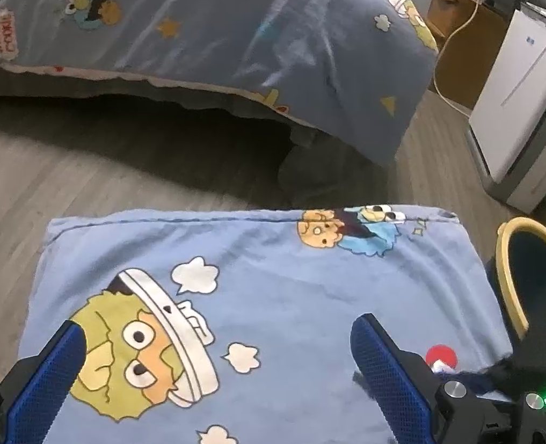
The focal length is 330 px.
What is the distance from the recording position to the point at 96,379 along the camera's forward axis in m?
0.226

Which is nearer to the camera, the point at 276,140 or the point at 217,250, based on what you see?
the point at 217,250

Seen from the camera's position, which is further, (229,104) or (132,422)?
(229,104)

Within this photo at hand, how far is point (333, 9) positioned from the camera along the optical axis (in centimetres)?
45.0

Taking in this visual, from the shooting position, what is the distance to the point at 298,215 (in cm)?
37.2

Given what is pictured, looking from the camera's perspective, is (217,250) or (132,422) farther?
(217,250)

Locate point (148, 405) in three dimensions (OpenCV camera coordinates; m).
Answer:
(-0.097, 0.151, 0.225)

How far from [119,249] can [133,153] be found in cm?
49.6

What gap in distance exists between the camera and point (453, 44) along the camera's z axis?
1.125 metres

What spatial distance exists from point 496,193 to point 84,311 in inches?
43.84

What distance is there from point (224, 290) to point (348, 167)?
504 millimetres

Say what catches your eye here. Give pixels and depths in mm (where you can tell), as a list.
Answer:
- wooden cabinet (461, 42): 1102 mm
- white appliance (537, 106)

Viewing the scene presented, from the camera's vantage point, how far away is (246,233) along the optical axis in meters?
0.346

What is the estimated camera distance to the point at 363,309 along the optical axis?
0.322m

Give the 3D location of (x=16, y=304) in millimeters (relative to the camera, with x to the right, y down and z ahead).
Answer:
(-453, 149, 446)

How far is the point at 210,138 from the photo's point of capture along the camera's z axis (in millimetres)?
800

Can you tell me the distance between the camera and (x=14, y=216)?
557 mm

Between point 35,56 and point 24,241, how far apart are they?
18.09 inches
